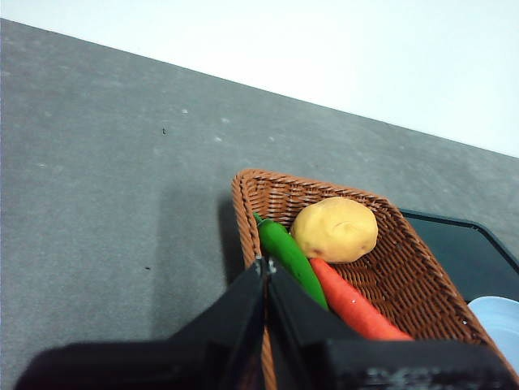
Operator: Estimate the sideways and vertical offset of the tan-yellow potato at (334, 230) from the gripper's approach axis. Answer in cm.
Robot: 6.3 cm right and 7.7 cm down
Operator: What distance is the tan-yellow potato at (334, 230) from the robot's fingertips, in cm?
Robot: 21.6 cm
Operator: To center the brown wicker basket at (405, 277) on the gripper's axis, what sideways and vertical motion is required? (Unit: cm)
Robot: 13.8 cm right and 13.1 cm down
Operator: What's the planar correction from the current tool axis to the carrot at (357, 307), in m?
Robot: 0.074 m right and 0.119 m down
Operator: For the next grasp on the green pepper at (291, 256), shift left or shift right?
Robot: right
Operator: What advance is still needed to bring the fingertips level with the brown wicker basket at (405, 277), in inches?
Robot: 7.8 in
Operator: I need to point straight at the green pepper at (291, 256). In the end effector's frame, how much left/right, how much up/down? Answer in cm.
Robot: 2.3 cm right and 9.0 cm down
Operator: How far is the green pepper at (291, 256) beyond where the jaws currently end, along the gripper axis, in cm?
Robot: 16.8 cm
